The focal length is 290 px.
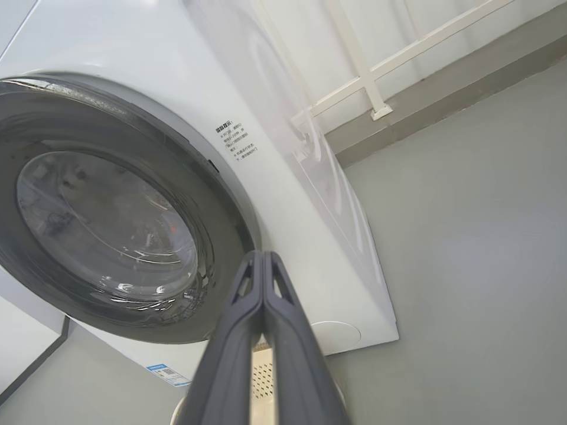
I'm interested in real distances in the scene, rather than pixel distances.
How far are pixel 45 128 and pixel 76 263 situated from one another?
28.8 cm

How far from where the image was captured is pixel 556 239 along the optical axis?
51.7 cm

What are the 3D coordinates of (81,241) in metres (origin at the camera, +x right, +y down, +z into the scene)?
(-0.361, 0.052, 0.480)

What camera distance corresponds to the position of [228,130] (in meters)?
0.315

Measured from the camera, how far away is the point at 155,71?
283mm

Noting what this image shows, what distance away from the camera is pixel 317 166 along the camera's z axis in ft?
1.552

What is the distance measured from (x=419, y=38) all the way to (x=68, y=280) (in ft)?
3.773

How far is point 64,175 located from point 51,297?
248 millimetres

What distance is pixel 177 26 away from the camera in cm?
26.0

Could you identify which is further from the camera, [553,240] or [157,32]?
[553,240]

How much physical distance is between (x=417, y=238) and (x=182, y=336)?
1.775ft

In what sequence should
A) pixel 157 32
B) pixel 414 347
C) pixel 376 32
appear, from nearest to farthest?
1. pixel 157 32
2. pixel 414 347
3. pixel 376 32

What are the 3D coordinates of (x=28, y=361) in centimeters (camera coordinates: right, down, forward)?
(-131.3, 77.4, 131.5)

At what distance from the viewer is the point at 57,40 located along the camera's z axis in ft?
0.881

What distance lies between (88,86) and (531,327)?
65.4 cm

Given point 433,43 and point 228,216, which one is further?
point 433,43

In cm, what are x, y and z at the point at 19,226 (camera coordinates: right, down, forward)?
(-42.2, 2.2, 41.1)

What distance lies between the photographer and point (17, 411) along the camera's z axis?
3.445 feet

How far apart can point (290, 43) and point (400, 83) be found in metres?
0.422

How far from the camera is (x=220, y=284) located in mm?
401

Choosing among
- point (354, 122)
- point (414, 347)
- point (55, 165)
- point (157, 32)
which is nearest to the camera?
point (157, 32)

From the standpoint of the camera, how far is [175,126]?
11.75 inches

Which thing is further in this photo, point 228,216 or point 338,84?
point 338,84
